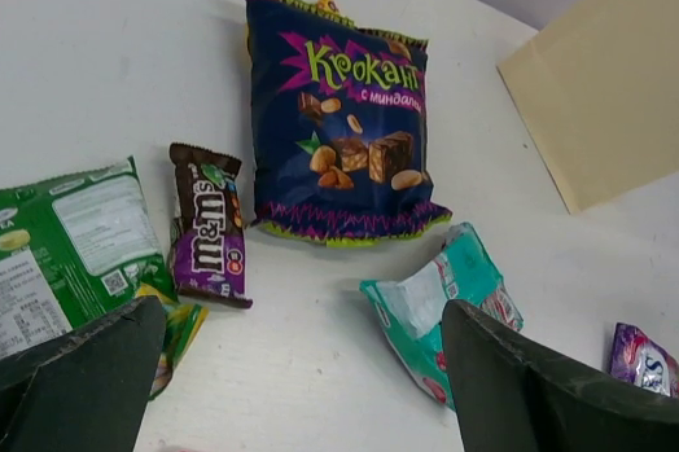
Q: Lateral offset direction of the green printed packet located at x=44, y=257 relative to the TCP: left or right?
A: Left.
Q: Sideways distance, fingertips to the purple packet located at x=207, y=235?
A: 75 mm to the left.
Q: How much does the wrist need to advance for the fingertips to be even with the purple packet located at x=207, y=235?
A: Approximately 158 mm.
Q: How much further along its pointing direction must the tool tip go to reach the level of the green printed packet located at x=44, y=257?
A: Approximately 103 mm.
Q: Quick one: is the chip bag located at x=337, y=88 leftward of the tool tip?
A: No.
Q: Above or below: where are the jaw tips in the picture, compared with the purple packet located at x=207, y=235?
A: Below.
